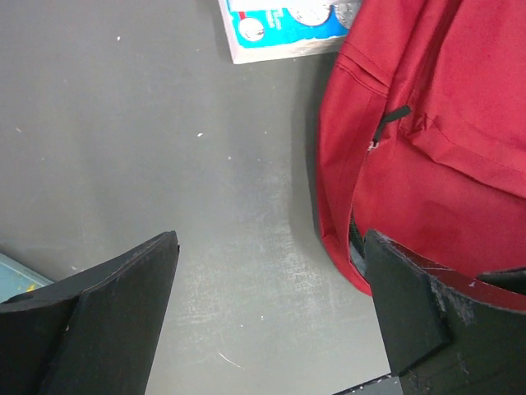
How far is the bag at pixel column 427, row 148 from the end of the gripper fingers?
9.9 inches
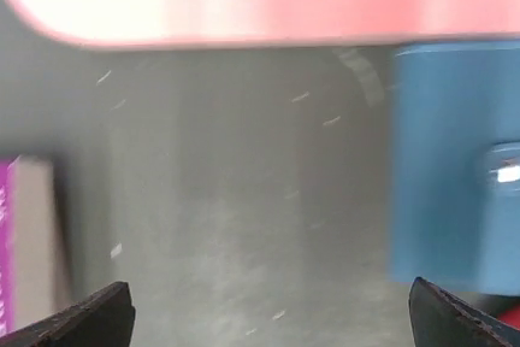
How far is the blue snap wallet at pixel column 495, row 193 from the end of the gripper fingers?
4.2 inches
